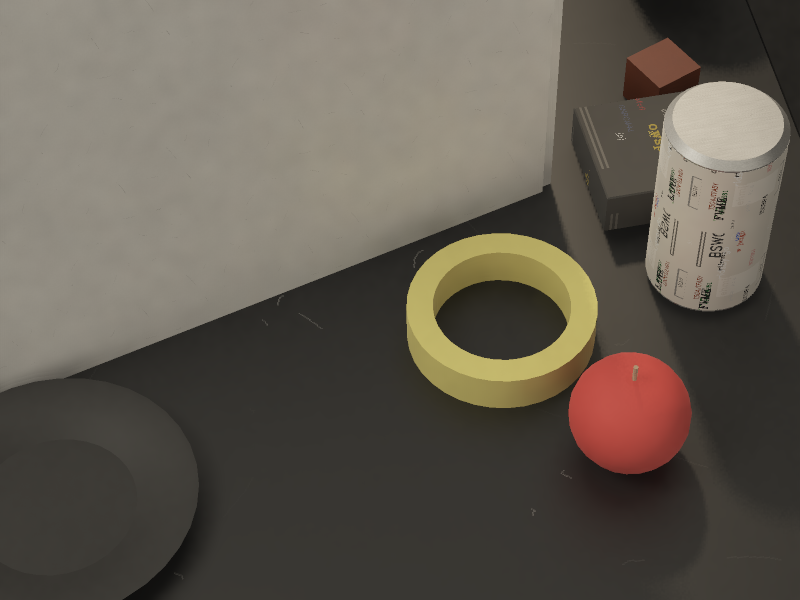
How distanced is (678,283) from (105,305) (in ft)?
1.031

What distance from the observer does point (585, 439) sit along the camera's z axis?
97.7 centimetres

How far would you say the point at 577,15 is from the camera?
122.9 cm

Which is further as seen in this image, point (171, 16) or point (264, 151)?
point (264, 151)

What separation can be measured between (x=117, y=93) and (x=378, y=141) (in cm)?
16.9

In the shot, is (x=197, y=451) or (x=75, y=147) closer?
(x=75, y=147)

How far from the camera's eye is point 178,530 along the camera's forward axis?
0.969 metres

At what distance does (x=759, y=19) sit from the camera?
2005 millimetres

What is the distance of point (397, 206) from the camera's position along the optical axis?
107.8 cm

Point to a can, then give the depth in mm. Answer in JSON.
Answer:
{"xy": [715, 194], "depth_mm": 994}

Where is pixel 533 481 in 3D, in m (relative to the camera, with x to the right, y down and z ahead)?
(0.070, 0.095, 1.001)

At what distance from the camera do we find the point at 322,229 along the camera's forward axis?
1061mm

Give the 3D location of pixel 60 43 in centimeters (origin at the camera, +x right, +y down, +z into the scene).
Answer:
(-15.6, -11.8, 87.8)

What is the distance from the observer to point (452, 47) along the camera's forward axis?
100.5cm

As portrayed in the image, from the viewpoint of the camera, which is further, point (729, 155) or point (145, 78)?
point (729, 155)

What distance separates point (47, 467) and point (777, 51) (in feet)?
3.808

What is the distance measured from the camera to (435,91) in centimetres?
102.3

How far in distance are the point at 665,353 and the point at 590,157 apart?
0.133m
